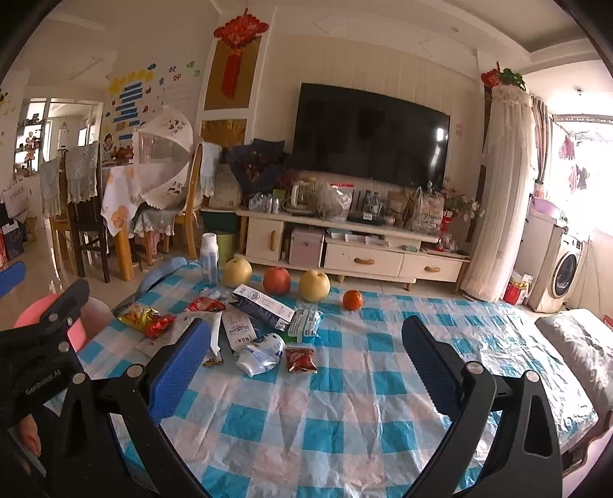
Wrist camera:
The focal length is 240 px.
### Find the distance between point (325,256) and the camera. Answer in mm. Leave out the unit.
1597

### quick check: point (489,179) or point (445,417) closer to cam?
point (445,417)

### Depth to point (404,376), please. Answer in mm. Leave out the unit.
366

